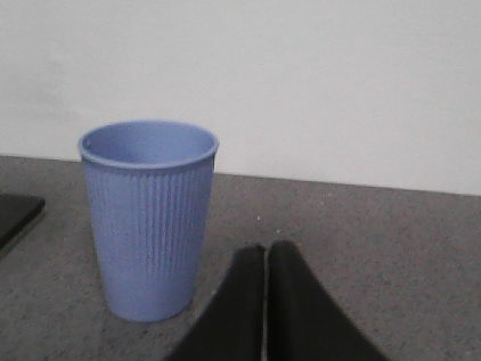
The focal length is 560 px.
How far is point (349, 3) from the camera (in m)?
0.52
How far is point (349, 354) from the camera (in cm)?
6.9
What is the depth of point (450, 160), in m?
0.56
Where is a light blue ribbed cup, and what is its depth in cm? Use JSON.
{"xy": [148, 167], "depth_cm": 29.9}
